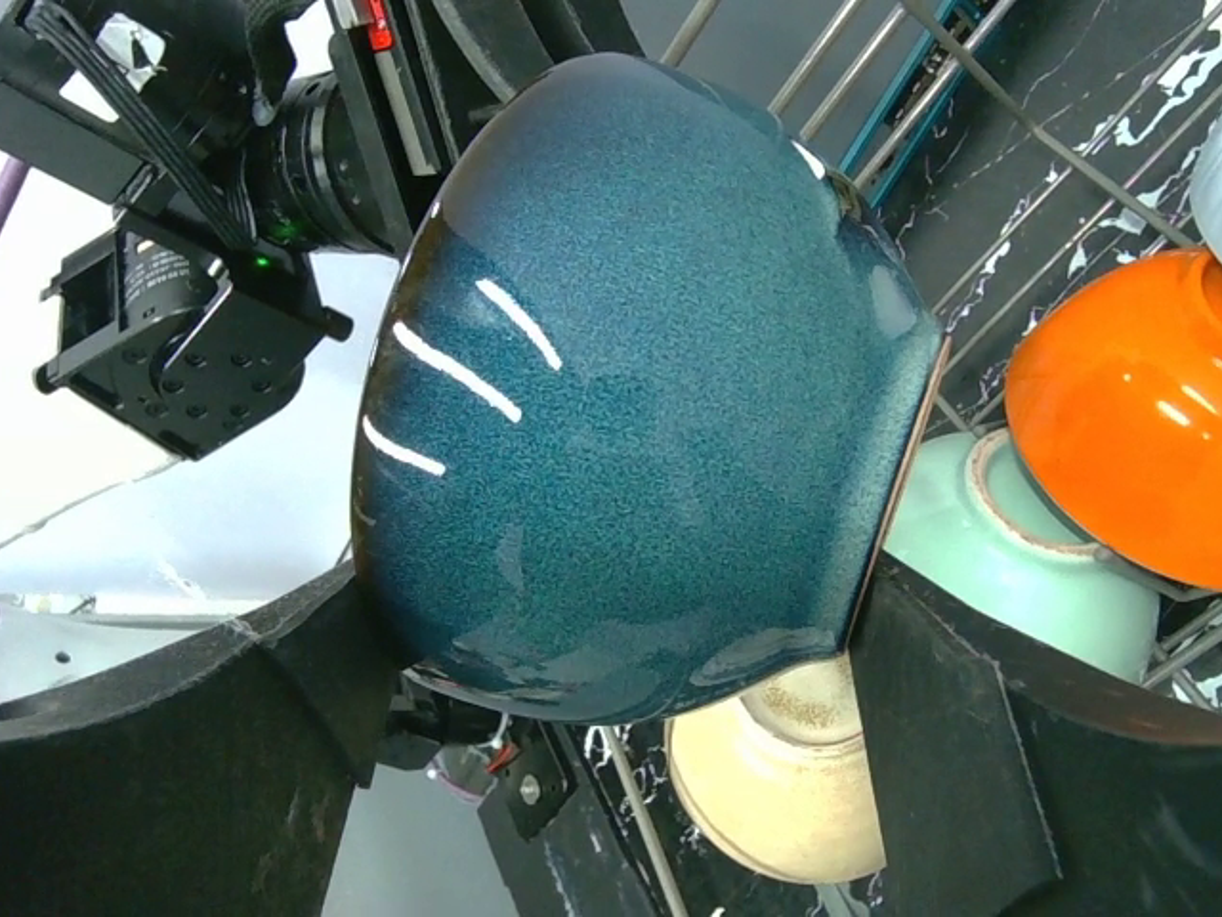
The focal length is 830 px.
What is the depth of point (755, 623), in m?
0.116
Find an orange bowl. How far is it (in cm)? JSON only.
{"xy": [1221, 438], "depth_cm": 21.7}
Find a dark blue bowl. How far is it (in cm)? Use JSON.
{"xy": [657, 348], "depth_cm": 10.4}
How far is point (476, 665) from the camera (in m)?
0.118
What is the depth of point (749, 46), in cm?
47.4
